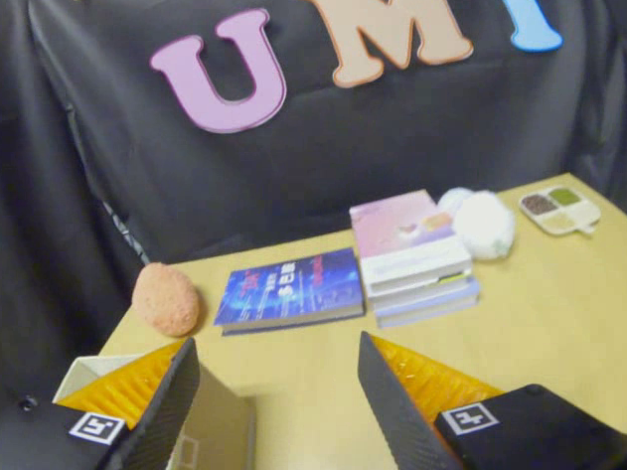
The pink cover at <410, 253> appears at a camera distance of 50.2 centimetres.
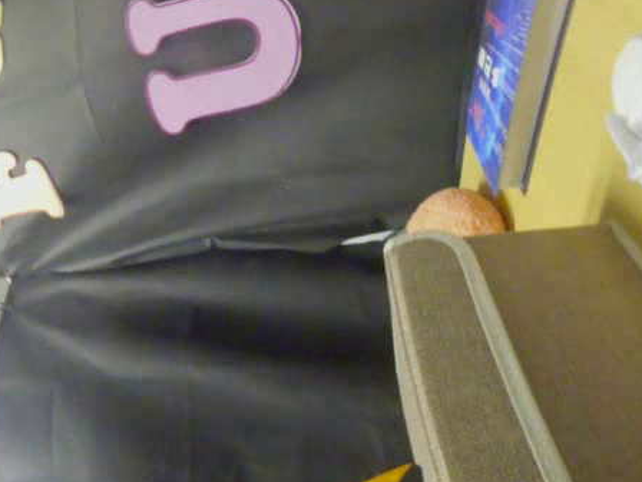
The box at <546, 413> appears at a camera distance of 18.3 centimetres.
